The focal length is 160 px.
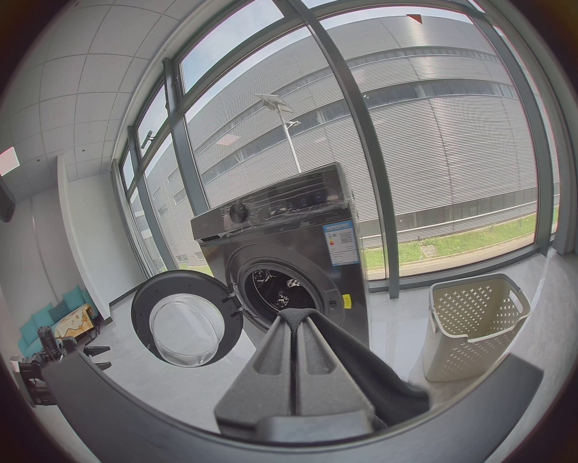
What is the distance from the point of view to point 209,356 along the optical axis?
0.455 m

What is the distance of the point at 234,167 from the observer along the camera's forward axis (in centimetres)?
120.1

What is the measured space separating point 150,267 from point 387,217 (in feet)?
13.529

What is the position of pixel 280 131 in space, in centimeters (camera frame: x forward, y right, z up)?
(95.4, -5.5, 66.9)

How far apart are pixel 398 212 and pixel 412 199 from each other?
0.110 m

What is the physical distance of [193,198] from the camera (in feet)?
4.398

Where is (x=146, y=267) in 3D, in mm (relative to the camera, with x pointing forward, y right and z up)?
(2600, -3059, -802)

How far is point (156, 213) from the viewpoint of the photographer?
6.842 ft

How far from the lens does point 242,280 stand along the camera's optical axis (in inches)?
22.04

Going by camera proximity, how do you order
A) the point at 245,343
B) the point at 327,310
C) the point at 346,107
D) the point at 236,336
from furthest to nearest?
1. the point at 245,343
2. the point at 346,107
3. the point at 236,336
4. the point at 327,310

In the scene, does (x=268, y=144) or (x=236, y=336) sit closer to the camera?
(x=236, y=336)

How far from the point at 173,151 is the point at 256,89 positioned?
4.187 ft

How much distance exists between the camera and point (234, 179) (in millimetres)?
1231

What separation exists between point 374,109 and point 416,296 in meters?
1.158

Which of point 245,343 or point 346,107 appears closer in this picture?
point 346,107

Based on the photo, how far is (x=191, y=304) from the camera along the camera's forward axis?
1.620ft

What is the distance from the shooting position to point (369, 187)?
836 millimetres
